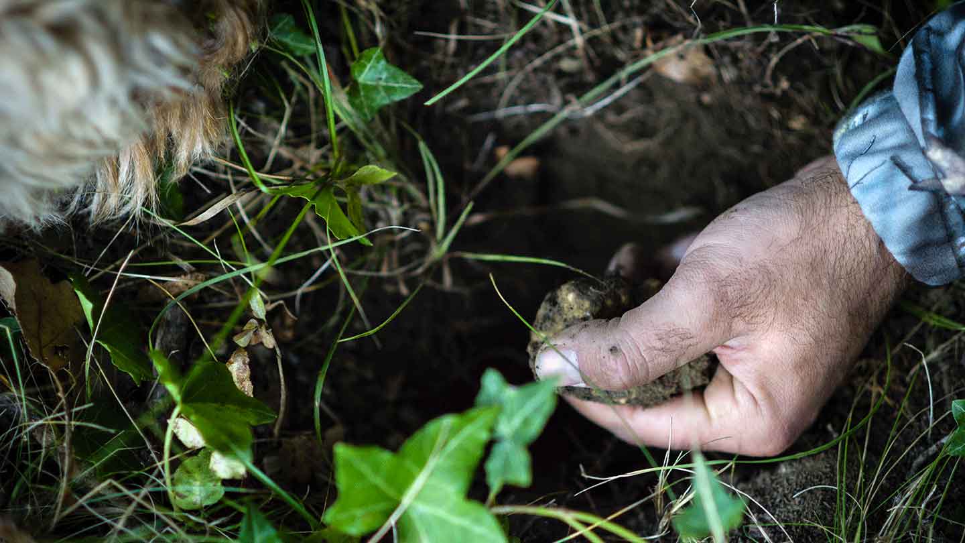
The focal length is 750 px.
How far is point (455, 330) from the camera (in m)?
0.315
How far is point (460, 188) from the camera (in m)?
0.320
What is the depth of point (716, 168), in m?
0.330
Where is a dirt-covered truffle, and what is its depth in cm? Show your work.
Position in the image: (610, 306)
Opposite edges: (548, 293), (689, 389)
Span in pixels = √((689 − 548)² + (389 − 293)²) = 171 px
Actual span ≈ 5.5 cm
Depth = focal length × actual span ÷ span in pixels = 750 × 5.5 ÷ 171 = 24.1 cm
